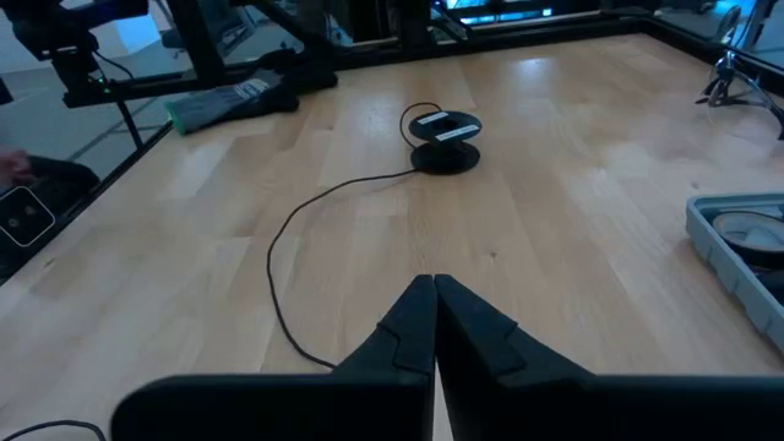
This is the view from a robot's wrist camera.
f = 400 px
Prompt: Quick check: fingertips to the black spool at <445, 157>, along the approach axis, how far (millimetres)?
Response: 273

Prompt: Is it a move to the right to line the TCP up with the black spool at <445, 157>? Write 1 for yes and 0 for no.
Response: 1

